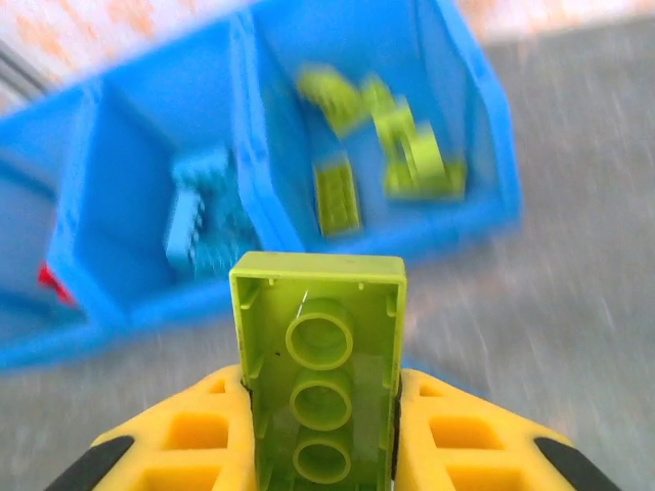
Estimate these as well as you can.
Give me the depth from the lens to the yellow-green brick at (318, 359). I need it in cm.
around 8.0 cm

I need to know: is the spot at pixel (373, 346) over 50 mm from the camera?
yes

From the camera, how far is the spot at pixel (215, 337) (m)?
around 0.340 m

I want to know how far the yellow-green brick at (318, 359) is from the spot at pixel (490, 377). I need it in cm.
around 22.0 cm

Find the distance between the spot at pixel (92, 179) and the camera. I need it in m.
around 0.321 m

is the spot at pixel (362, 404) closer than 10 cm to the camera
yes

